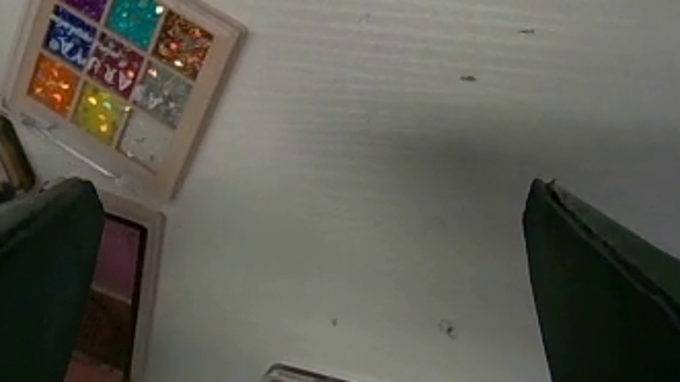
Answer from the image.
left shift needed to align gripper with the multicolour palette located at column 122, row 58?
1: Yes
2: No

1: Yes

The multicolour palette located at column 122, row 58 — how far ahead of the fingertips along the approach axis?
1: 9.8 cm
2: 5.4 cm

1: 9.8 cm

